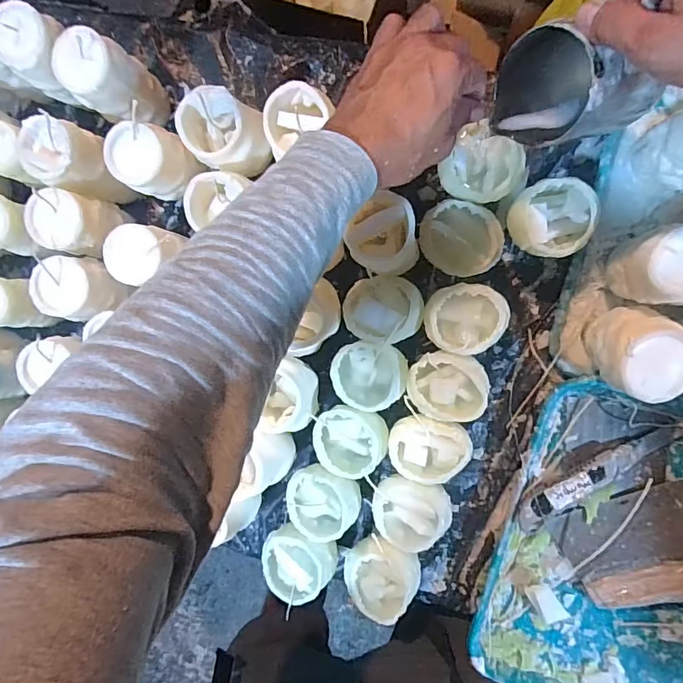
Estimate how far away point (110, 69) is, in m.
0.445
